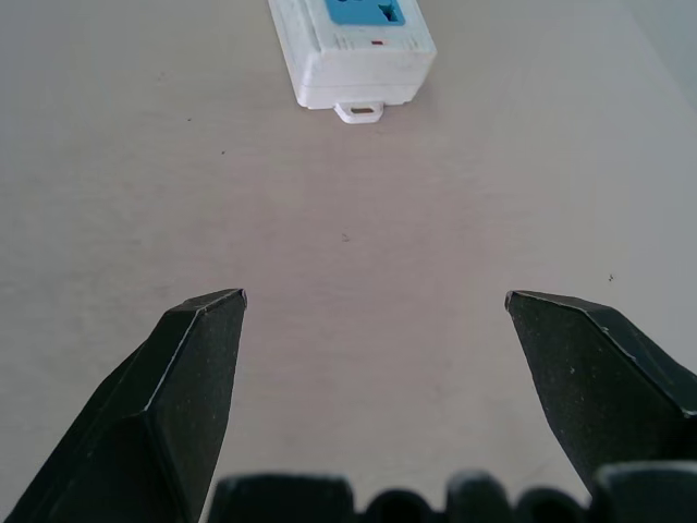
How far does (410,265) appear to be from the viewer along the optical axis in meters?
0.203

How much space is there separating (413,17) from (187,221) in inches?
5.43

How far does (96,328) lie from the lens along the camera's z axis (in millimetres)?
153

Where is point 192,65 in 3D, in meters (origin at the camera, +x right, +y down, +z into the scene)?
(-0.071, -0.093, 0.203)

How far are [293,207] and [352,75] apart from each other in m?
0.066

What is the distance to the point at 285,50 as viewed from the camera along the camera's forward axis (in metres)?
0.215

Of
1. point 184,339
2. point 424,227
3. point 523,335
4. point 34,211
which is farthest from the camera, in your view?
point 424,227

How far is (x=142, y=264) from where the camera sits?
166 millimetres

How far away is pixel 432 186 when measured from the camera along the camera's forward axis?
224 mm

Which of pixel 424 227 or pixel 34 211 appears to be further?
pixel 424 227

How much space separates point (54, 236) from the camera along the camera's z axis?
15.9 cm

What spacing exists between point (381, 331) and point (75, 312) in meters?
0.118

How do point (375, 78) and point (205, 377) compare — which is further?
point (375, 78)

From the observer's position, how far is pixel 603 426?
7.0 cm

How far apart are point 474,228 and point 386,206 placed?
0.050 meters

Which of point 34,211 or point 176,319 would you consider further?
point 34,211

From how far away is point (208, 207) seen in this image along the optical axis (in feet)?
0.598

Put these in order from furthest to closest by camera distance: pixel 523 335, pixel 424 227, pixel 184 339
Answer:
pixel 424 227, pixel 523 335, pixel 184 339

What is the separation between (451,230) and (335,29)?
107 mm

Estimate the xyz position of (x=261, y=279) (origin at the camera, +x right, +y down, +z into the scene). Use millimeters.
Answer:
(-33, 8, 178)

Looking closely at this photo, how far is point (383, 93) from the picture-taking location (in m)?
0.211

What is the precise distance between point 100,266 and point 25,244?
26 millimetres

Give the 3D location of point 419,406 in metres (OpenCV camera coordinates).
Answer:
(0.031, 0.060, 0.175)
